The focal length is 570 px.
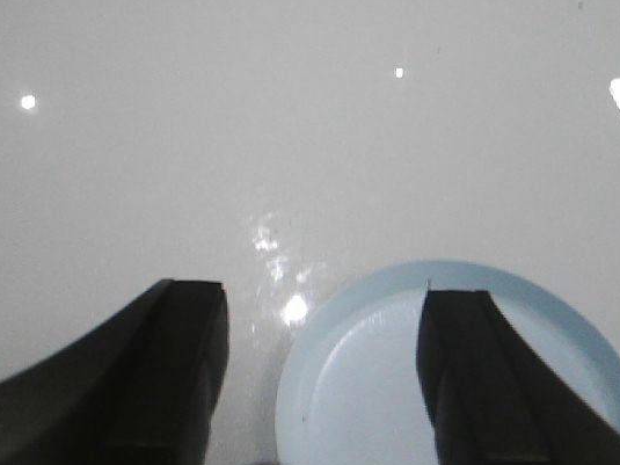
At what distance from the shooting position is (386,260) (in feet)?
1.212

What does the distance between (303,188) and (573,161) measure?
7.89 inches

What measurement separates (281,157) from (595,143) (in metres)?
0.239

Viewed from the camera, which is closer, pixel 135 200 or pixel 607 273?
pixel 607 273

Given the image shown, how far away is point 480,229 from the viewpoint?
1.248 ft

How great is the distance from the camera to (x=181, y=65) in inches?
20.01

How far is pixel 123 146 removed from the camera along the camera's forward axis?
447 mm

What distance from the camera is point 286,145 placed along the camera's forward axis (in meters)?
0.439

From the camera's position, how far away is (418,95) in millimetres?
468

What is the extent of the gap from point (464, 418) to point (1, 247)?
1.263 ft

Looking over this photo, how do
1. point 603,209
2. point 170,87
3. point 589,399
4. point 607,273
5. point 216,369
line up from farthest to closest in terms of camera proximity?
point 170,87 → point 603,209 → point 607,273 → point 589,399 → point 216,369

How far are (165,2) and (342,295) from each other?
391 mm

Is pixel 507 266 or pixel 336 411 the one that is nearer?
pixel 336 411

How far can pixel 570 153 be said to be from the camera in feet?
1.375

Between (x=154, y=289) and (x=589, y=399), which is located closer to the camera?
(x=154, y=289)

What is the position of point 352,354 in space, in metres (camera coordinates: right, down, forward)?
(0.025, 0.069, 0.331)

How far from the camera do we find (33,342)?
348mm

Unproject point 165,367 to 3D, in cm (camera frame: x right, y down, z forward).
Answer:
(-2.3, 2.1, 9.2)

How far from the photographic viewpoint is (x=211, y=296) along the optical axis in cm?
11.0

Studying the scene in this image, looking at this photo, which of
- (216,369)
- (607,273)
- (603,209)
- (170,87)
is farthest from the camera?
(170,87)

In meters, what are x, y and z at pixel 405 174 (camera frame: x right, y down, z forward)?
(0.070, -0.043, 0.414)

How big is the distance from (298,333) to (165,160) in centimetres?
18.1

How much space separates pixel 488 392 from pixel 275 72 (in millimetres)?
446
